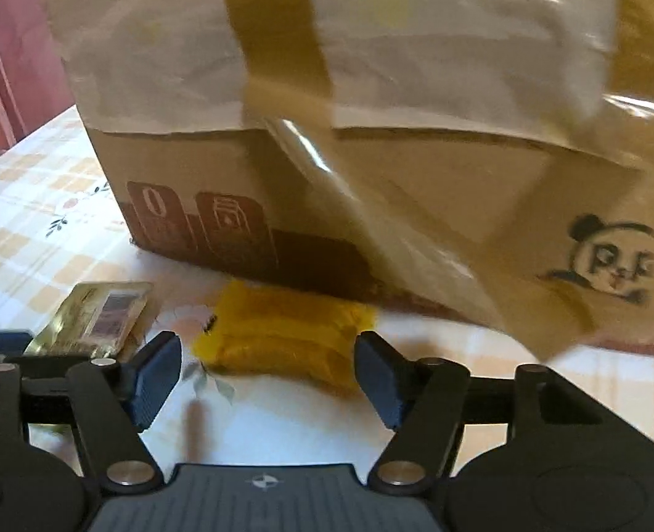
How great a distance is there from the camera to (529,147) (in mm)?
119

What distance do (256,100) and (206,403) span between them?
0.380 feet

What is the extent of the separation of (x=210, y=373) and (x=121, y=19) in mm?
144

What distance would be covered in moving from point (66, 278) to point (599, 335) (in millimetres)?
272

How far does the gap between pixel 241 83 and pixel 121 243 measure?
0.16 metres

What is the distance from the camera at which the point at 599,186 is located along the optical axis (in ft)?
0.39

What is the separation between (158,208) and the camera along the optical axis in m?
0.21

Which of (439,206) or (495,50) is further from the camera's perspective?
(439,206)

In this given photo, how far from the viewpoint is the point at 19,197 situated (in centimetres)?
32.4

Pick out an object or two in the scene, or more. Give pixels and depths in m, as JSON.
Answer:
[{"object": "cardboard box", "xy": [428, 198], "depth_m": 0.147}, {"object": "gold packet", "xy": [104, 320], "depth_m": 0.205}]

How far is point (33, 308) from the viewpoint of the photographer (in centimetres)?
22.3

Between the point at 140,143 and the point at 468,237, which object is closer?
the point at 468,237

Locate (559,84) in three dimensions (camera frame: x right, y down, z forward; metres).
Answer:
(0.062, -0.045, 0.103)

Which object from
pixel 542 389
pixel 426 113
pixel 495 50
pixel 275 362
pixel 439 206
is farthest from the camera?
pixel 275 362

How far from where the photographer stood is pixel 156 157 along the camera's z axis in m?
0.18

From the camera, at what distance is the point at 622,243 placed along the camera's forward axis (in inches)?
5.00

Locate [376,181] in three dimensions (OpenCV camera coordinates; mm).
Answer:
(17, -27, 150)

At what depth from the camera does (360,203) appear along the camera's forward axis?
15.6 cm
